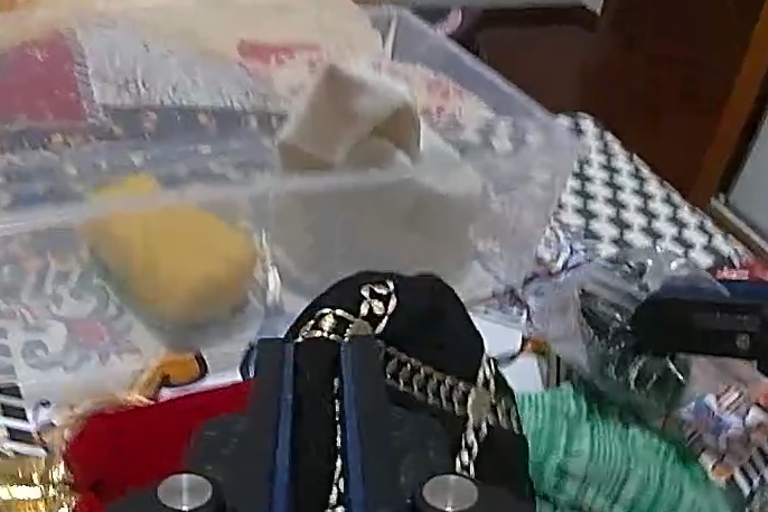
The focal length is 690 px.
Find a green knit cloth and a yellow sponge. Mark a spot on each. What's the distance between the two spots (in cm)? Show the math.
Green knit cloth: at (609, 475), depth ≈ 17.7 cm
Yellow sponge: at (180, 262), depth ≈ 20.9 cm
Offset across the image ≈ 14.2 cm
Depth offset = 20.9 - 17.7 = 3.2 cm
Straight-line distance = √(offset across the image² + depth offset²) = √(14.2² + 3.2²) = 14.6 cm
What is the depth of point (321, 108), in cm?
22.5
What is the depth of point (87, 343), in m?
0.215
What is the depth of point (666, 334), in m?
0.189
